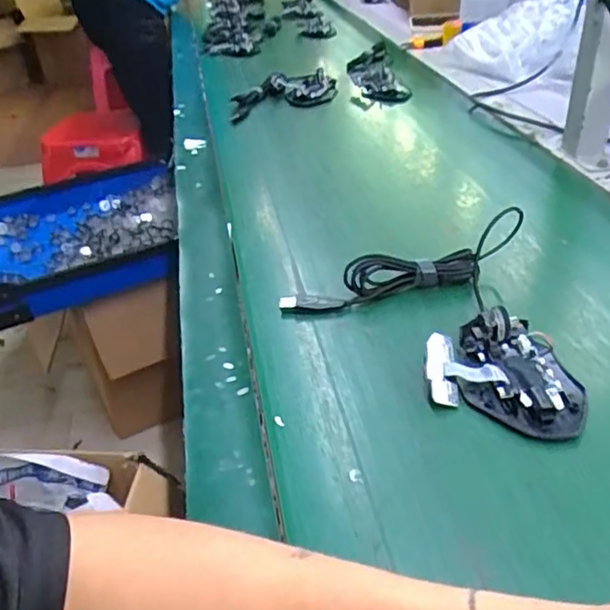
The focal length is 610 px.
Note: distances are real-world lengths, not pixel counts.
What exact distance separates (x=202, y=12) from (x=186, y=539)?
5.391 feet

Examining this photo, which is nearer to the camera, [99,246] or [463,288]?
[463,288]

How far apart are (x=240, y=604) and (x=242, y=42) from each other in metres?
1.133

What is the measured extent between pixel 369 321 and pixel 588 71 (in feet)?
1.333

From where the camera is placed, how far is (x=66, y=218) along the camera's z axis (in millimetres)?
1362

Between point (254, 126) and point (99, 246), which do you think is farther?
point (99, 246)

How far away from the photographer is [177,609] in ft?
0.800

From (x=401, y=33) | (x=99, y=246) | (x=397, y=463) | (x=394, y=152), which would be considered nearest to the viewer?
(x=397, y=463)

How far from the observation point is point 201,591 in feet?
0.801

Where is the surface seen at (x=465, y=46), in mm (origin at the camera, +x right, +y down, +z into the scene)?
(263, -424, 1009)

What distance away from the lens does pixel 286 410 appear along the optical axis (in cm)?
41.8

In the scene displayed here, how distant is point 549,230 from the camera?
77.6 centimetres

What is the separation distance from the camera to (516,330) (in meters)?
0.441

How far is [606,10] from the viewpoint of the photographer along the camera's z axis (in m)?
0.620

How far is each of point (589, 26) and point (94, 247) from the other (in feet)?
3.159

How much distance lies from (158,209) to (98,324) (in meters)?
0.305

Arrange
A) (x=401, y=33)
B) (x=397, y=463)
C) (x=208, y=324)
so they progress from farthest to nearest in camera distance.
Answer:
(x=401, y=33), (x=208, y=324), (x=397, y=463)

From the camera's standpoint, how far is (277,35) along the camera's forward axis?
4.375 feet

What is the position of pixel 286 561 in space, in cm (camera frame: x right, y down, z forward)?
(-0.7, 10.4, 24.9)

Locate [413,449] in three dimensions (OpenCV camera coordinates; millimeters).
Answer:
(67, 89, 380)

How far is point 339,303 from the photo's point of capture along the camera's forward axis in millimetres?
500

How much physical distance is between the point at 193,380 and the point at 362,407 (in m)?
0.123

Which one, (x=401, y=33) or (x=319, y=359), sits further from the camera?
(x=401, y=33)
